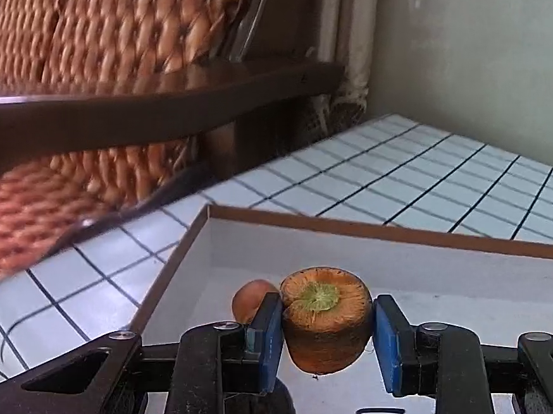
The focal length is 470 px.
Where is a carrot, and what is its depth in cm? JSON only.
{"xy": [327, 318], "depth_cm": 13.5}
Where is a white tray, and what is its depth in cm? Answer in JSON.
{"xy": [393, 255], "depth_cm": 28.4}
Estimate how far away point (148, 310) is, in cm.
19.9
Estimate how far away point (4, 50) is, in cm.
92.2
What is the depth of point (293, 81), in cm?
55.0
